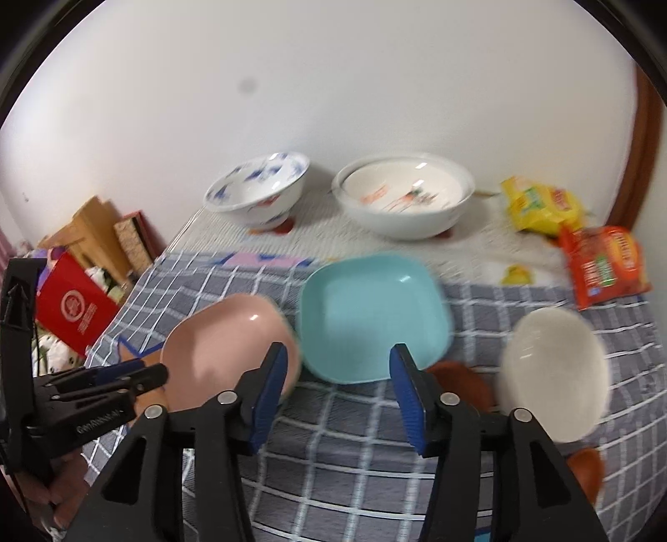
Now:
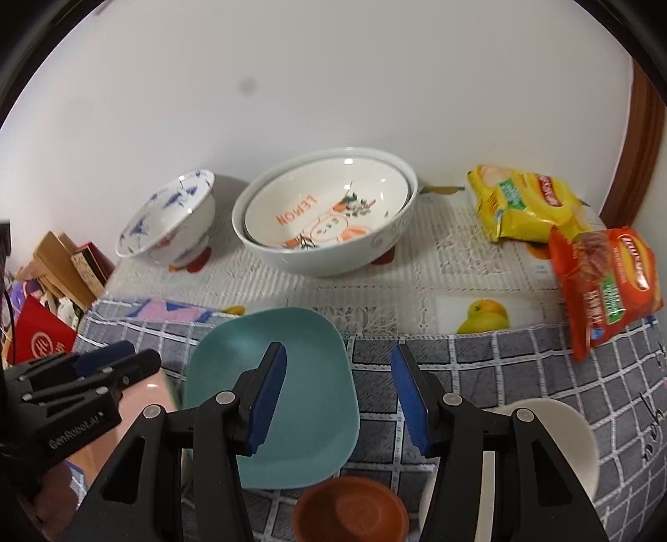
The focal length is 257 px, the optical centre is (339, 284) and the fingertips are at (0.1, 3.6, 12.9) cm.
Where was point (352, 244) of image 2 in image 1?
[429, 216]
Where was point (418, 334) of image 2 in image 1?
[474, 282]
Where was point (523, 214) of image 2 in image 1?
[542, 212]
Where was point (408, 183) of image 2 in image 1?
[466, 183]
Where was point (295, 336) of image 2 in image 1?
[391, 276]
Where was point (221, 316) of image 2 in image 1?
[323, 262]
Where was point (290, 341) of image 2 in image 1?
[387, 279]
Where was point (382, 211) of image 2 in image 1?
[444, 201]
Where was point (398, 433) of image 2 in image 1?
[471, 343]
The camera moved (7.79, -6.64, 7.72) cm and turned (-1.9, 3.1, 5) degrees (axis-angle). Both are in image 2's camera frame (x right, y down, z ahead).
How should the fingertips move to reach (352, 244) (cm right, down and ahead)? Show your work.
Match in image 1: (429, 216)
Lens distortion: too large to triangulate
Depth ≈ 19.4 cm
Right of the camera = (x - centre x) × depth / focal length = (352 - 339) × 19.4 / 257 = 1.0 cm
Down from the camera = (y - centre y) × depth / focal length = (244 - 284) × 19.4 / 257 = -3.0 cm
Offset = (right, down, depth) - fingertips = (1.0, -3.0, 19.4) - (0.1, 3.6, 12.9) = (0.9, -6.6, 6.5) cm
Between the fingers? no
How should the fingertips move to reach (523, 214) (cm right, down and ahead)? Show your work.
Match in image 1: (542, 212)
Lens distortion: too large to triangulate
Depth ≈ 21.5 cm
Right of the camera ≈ 19.6 cm
Down from the camera ≈ -7.4 cm
Offset = (right, down, depth) - fingertips = (19.6, -7.4, 21.5) - (0.1, 3.6, 12.9) = (19.5, -11.0, 8.6) cm
Between the fingers? no
